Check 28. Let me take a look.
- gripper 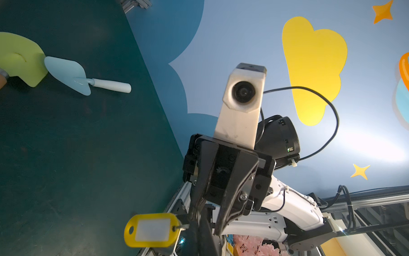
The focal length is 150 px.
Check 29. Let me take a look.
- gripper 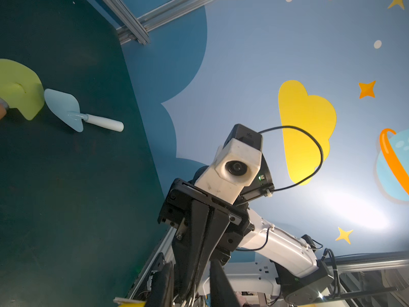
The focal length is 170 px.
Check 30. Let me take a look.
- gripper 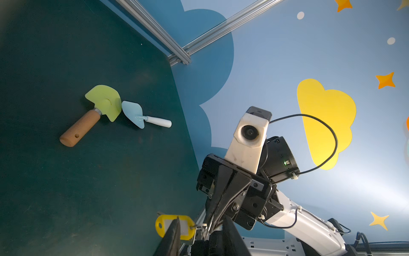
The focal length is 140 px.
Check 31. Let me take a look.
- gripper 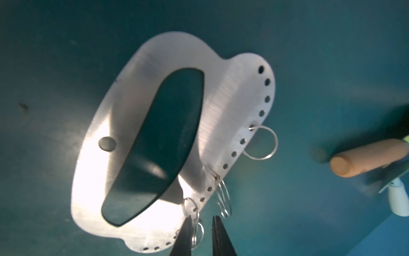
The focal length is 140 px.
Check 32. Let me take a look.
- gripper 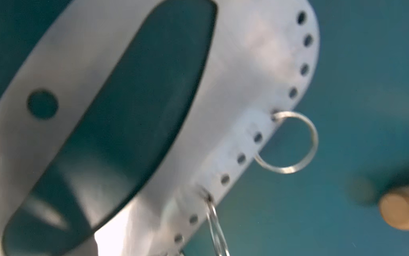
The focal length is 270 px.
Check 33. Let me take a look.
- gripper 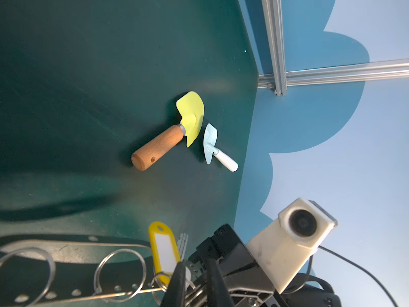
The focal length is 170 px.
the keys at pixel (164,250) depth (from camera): 124 millimetres.
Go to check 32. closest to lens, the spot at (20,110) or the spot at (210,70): The spot at (20,110).
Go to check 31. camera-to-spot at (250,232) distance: 160 millimetres.
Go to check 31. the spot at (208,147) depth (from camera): 89 millimetres.
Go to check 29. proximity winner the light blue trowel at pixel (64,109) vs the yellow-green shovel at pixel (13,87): The yellow-green shovel.
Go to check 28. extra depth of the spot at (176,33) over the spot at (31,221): 434 millimetres.
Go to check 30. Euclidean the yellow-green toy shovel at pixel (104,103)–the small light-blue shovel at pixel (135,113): 88 millimetres.
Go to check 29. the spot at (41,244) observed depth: 221 millimetres.
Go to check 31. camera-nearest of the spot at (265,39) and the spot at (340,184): The spot at (265,39).
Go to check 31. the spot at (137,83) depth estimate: 64 millimetres.
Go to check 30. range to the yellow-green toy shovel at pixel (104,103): 316 millimetres.
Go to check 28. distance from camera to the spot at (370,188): 608 millimetres.
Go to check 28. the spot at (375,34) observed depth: 520 millimetres.
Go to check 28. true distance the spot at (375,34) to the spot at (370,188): 513 millimetres.
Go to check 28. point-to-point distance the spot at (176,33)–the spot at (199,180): 638 millimetres.
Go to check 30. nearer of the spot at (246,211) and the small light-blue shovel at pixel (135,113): The spot at (246,211).
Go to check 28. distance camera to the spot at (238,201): 138 millimetres.
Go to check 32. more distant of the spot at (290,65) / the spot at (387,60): The spot at (387,60).
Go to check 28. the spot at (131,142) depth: 415 millimetres.
